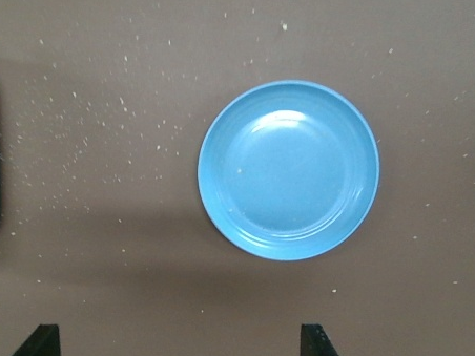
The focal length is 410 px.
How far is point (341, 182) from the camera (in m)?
0.461
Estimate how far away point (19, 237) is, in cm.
47.7
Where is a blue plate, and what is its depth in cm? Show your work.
Location: (289, 169)
Opposite edges: (198, 170), (378, 170)
Apparent size = 378 - 198 = 180 px
True size: about 19.8 cm
Depth = focal length * true size / apparent size = 410 * 19.8 / 180 = 45.1 cm
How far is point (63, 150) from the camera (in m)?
0.465
